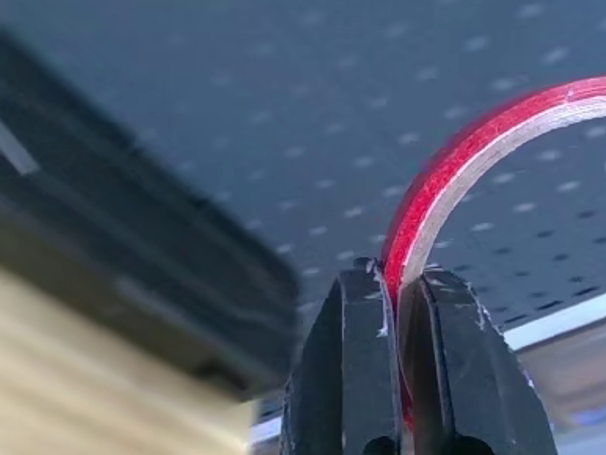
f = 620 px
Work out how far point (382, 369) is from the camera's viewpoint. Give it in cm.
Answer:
9.2 centimeters
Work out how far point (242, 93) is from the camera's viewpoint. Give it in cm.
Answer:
27.8 centimeters
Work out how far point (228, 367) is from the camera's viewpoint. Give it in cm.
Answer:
29.1 centimeters
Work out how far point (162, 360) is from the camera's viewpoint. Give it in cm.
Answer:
28.8 centimeters
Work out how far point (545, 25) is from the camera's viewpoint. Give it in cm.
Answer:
25.1 centimeters
